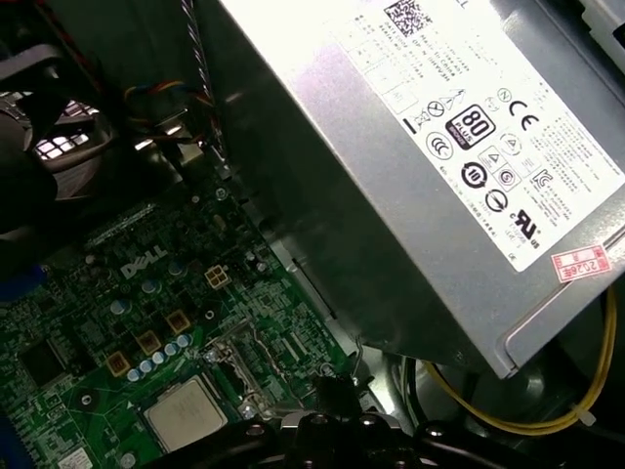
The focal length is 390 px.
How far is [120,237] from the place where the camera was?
22.1cm

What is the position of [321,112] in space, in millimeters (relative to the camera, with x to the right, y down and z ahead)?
(2, -31, 95)

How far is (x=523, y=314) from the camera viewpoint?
90mm

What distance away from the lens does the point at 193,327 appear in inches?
8.45

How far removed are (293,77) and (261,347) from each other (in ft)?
0.524

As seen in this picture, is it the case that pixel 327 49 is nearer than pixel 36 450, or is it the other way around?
pixel 327 49

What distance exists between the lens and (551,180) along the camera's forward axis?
0.321ft

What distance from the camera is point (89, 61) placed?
0.137 m

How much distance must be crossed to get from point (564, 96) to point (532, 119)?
0.043 feet

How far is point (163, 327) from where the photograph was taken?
8.35 inches

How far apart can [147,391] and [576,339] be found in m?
0.242

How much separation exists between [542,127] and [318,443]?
0.326 ft

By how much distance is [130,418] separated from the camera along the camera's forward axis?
0.202 m

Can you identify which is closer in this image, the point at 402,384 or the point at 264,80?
the point at 264,80

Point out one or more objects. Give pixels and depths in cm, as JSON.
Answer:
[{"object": "power supply", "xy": [421, 166], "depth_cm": 9.5}]

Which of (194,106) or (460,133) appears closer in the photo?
(460,133)

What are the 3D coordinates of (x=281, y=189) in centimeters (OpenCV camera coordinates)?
(-1.3, -2.1, 15.9)

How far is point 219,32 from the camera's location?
0.365 ft
